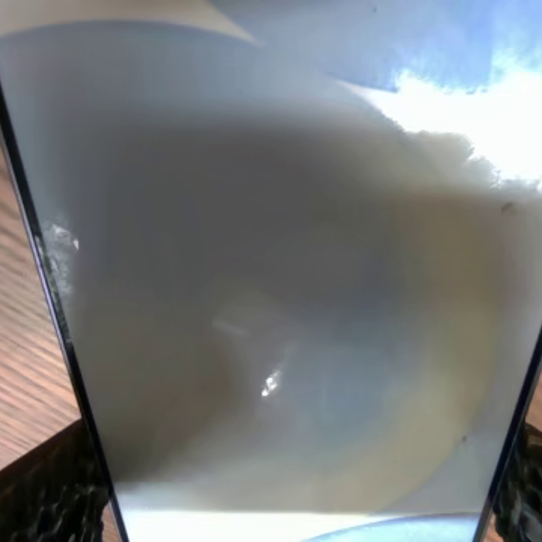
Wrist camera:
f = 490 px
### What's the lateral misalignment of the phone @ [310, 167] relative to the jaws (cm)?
right 0.1

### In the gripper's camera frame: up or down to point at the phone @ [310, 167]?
up

